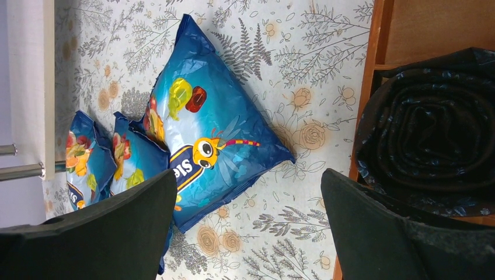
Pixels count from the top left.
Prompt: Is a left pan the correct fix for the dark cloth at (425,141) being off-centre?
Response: no

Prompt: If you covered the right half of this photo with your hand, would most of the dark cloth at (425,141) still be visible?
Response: no

